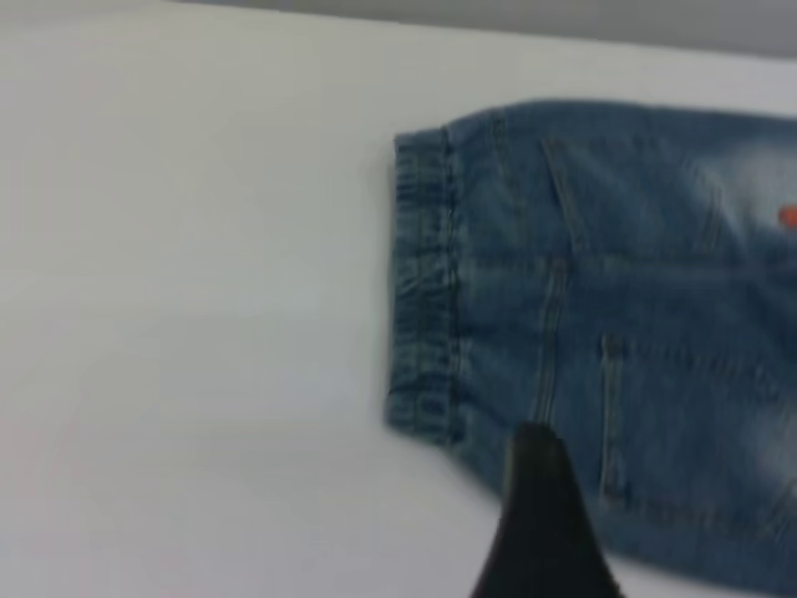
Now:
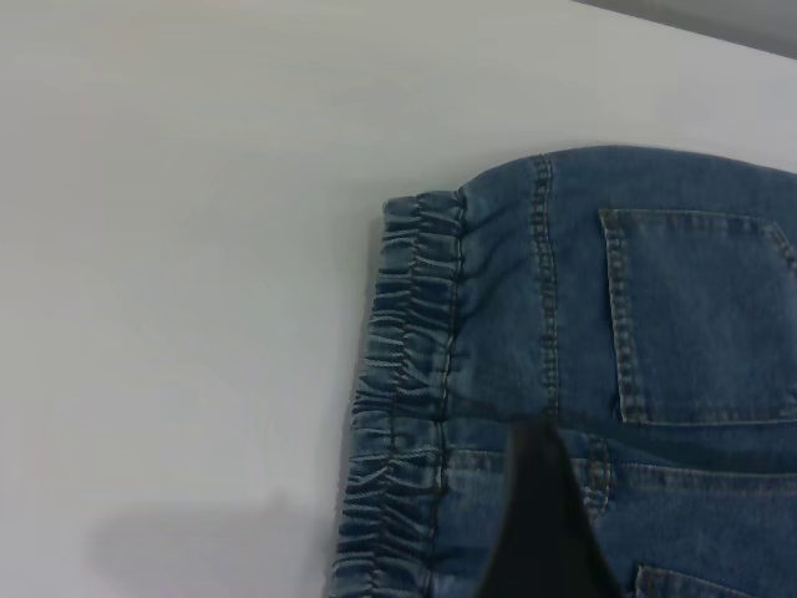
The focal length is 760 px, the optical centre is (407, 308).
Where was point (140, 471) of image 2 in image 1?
[258, 304]
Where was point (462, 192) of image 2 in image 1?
[444, 129]
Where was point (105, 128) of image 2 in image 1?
[208, 126]
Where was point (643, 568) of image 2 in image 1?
[606, 335]
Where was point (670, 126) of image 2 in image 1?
[584, 96]
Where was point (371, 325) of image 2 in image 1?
[396, 209]
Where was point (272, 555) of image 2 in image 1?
[350, 345]
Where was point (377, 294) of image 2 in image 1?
[397, 191]
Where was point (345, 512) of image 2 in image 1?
[396, 312]
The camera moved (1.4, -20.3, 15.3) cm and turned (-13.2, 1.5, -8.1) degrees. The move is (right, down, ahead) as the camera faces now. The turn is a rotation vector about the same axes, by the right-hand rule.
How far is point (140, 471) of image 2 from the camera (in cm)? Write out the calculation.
In image 1: (258, 304)
Lens distortion: small
Corrected for the turn = (258, 304) rotated by (13.2, -1.5, 8.1) degrees = (247, 102)
Shift in y = 102 − 471 = -369 px
Pixels from centre = 102 − 308 = -206 px
Depth = (focal length × move down − pixels from centre × move ahead) ÷ shift = (760 × (-20.3) − (-206) × 15.3) ÷ (-369) = (-15428 − (-3151.8)) ÷ (-369) = -12276.2 ÷ (-369) = 33.3 cm
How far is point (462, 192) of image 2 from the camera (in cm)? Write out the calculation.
In image 1: (444, 129)
Lens distortion: small
Corrected for the turn = (444, 129) rotated by (13.2, -1.5, 8.1) degrees = (466, -63)
Shift in y = -63 − 192 = -255 px
Pixels from centre = -63 − 308 = -371 px
Depth = (focal length × move down − pixels from centre × move ahead) ÷ shift = (760 × (-20.3) − (-371) × 15.3) ÷ (-255) = (-15428 − (-5676.3)) ÷ (-255) = -9751.7 ÷ (-255) = 38.2 cm
